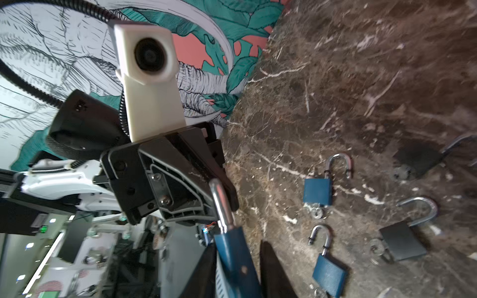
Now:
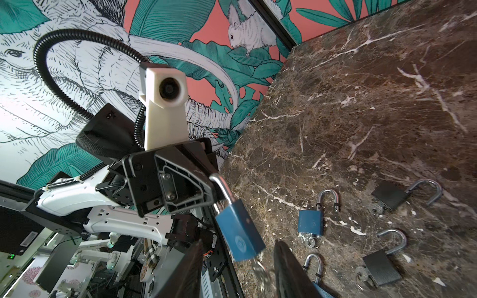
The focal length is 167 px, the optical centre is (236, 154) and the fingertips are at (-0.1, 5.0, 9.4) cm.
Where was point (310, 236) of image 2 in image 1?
[317, 206]
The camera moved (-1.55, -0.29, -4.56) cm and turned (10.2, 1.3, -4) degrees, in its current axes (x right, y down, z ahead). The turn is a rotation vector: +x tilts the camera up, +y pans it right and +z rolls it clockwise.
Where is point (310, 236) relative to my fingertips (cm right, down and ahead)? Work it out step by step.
Match in image 1: (317, 206)
Lens distortion: small, but non-square pixels can throw off triangulation
Depth ≈ 30.1 cm
Right of the camera ≈ 13.4 cm
Down from the camera ≈ 13.8 cm
From the fingertips = (right, down, depth) − fingertips = (13.4, 13.8, 30.1) − (-0.1, 5.0, 9.4) = (13.5, 8.8, 20.7) cm
Between the fingers? no
